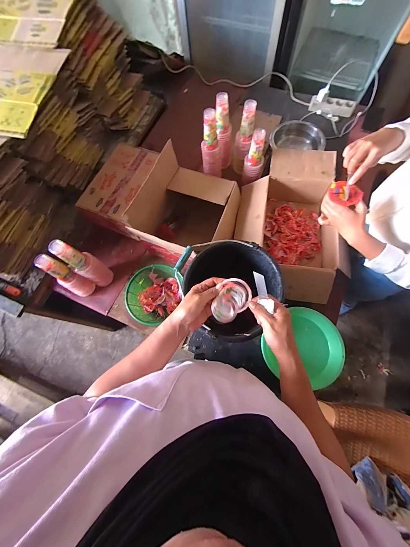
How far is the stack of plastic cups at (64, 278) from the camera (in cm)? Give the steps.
Endpoints: (35, 257), (92, 293)
True size ≈ 22.7 cm
Size in pixels = √((92 - 35)² + (293 - 257)²) = 67 px
Focal length ≈ 220 px
Depth = focal length · true size / size in pixels = 220 · 22.7 / 67 = 74.5 cm
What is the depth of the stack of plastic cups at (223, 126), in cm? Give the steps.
Endpoints: (220, 92), (227, 167)
True size ≈ 30.2 cm
Size in pixels = √((227 - 220)² + (167 - 92)²) = 75 px
Depth = focal length · true size / size in pixels = 220 · 30.2 / 75 = 88.6 cm
